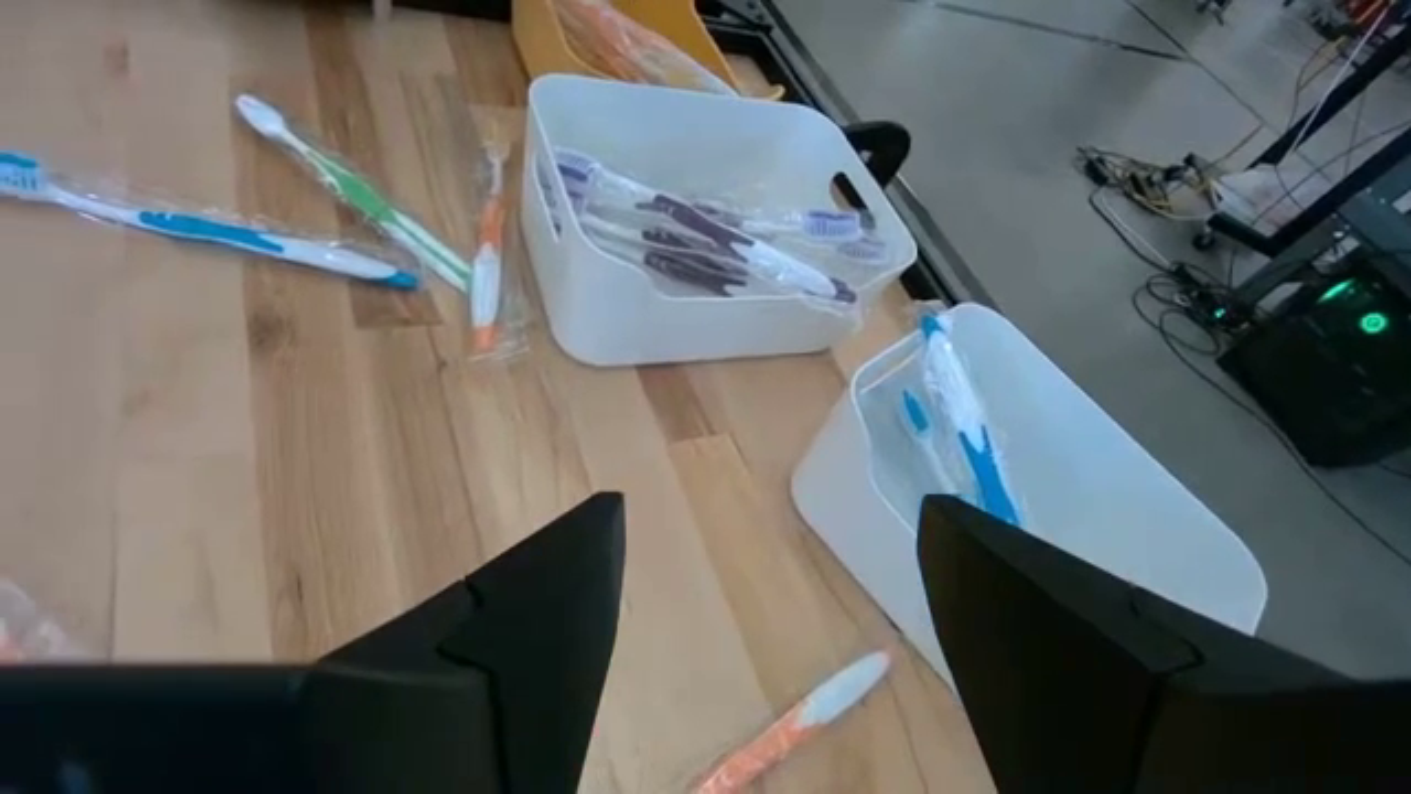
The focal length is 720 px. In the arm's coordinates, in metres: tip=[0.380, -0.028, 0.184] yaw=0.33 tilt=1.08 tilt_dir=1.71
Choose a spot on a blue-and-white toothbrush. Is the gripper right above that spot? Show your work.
Blue-and-white toothbrush: pixel (124, 217)
Spot straight below the gripper: (548, 789)
Offset right in the picture ≈ -0.227 m
Offset up in the picture ≈ 0.214 m
Picture right, in the arm's axes = (cos(yaw), sin(yaw)) = (cos(0.33), sin(0.33)) = (0.946, 0.324)
Picture up, in the arm's axes = (-sin(yaw), cos(yaw)) = (-0.324, 0.946)
Move = offset right * picture right + offset up * picture up = -0.227 * (0.946, 0.324) + 0.214 * (-0.324, 0.946) = (-0.284, 0.129) m
New position = tip + move = (0.380, -0.028) + (-0.284, 0.129) = (0.096, 0.101) m
Distance to move = sqrt((-0.284)^2 + 0.129^2) = 0.312 m
Lined up (within 0.02 m)? 0.312 >= 0.02, so no
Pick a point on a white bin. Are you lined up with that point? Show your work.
White bin: pixel (752, 151)
Spot straight below the gripper: (548, 789)
Offset right in the picture ≈ 0.065 m
Offset up in the picture ≈ 0.349 m
Picture right, in the arm's axes = (cos(yaw), sin(yaw)) = (cos(0.33), sin(0.33)) = (0.946, 0.324)
Picture up, in the arm's axes = (-sin(yaw), cos(yaw)) = (-0.324, 0.946)
Move = offset right * picture right + offset up * picture up = 0.065 * (0.946, 0.324) + 0.349 * (-0.324, 0.946) = (-0.052, 0.351) m
New position = tip + move = (0.380, -0.028) + (-0.052, 0.351) = (0.328, 0.323) m
Distance to move = sqrt((-0.052)^2 + 0.351^2) = 0.355 m
Lined up (within 0.02 m)? 0.355 >= 0.02, so no
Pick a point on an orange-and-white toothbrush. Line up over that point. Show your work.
Orange-and-white toothbrush: pixel (849, 684)
Spot straight below the gripper: (548, 789)
Offset right in the picture ≈ 0.124 m
Offset up in the picture ≈ 0.050 m
Picture right, in the arm's axes = (cos(yaw), sin(yaw)) = (cos(0.33), sin(0.33)) = (0.946, 0.324)
Picture up, in the arm's axes = (-sin(yaw), cos(yaw)) = (-0.324, 0.946)
Move = offset right * picture right + offset up * picture up = 0.124 * (0.946, 0.324) + 0.050 * (-0.324, 0.946) = (0.101, 0.087) m
New position = tip + move = (0.380, -0.028) + (0.101, 0.087) = (0.481, 0.059) m
Distance to move = sqrt(0.101^2 + 0.087^2) = 0.133 m
Already lined up (within 0.02 m)? 0.133 >= 0.02, so no
